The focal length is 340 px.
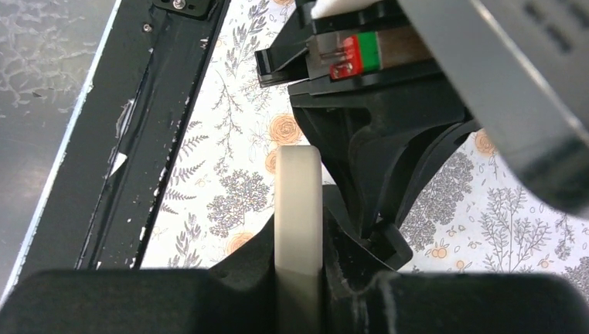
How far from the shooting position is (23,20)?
16.78 inches

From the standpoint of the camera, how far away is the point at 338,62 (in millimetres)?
78

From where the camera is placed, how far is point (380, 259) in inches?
6.40

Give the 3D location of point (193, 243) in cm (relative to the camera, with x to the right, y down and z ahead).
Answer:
(-11.4, 8.7, 38.1)

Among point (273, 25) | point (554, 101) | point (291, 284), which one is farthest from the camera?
point (273, 25)

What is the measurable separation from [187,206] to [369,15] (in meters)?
0.355

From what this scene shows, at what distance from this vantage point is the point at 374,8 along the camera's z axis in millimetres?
68

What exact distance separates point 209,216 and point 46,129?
22.1 centimetres

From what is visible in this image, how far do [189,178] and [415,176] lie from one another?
30.9 cm

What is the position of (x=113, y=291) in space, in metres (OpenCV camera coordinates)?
(-0.018, 0.013, 0.034)

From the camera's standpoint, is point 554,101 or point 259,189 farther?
point 259,189

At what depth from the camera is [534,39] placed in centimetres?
3.0

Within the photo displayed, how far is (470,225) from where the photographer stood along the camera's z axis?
374mm

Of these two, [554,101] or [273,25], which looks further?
[273,25]

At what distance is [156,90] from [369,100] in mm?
388

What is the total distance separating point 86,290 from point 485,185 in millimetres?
423

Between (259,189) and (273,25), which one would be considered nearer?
(259,189)

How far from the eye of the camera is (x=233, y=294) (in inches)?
1.70

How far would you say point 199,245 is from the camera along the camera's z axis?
0.381m

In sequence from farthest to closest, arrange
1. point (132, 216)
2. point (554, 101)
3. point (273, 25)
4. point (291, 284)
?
point (273, 25)
point (132, 216)
point (291, 284)
point (554, 101)

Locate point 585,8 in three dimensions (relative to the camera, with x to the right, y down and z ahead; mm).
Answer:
(26, -14, 29)

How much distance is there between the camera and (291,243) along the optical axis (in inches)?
3.19

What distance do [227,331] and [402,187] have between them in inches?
4.41
